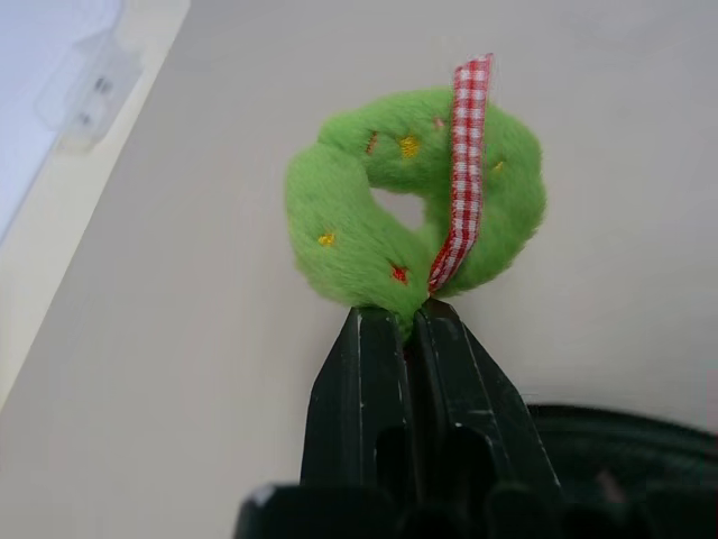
Judging by eye, the point at (638, 448) is 122 mm from the camera.
The actual distance between the point at (504, 405) and the point at (638, 448) is close to 85 mm.
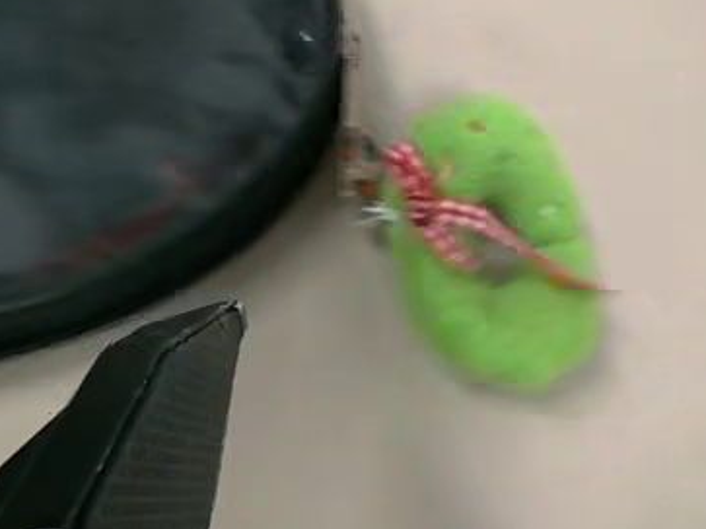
Judging by eye, the point at (236, 282) is 184 mm from the camera.
The actual distance between the point at (436, 209) and the point at (211, 421) is close to 107 mm.
